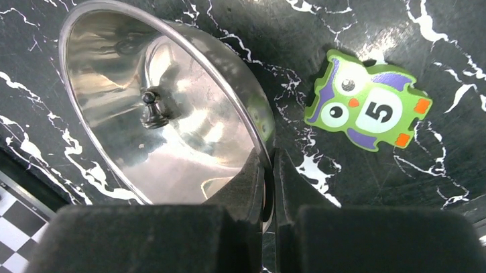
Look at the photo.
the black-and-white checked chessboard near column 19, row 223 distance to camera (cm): 26.5
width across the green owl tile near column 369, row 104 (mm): 65
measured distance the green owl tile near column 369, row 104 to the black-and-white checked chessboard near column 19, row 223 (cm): 32.4
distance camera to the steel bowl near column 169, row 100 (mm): 189
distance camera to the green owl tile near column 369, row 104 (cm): 17.9
